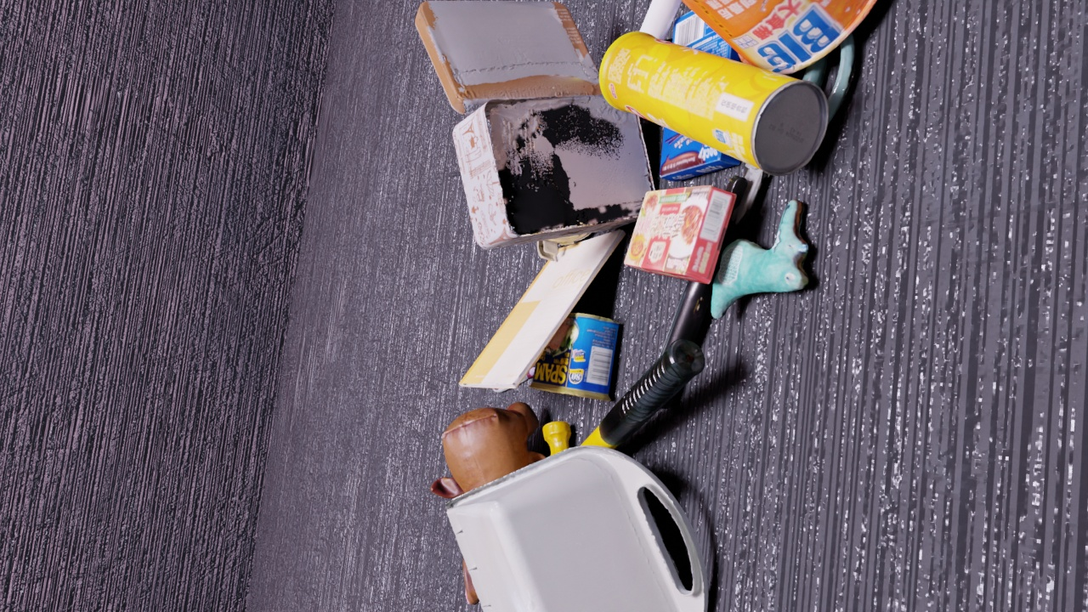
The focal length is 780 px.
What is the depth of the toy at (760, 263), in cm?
60.9
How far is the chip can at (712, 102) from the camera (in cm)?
63.4
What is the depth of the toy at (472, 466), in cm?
85.9
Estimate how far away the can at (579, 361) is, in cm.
82.1
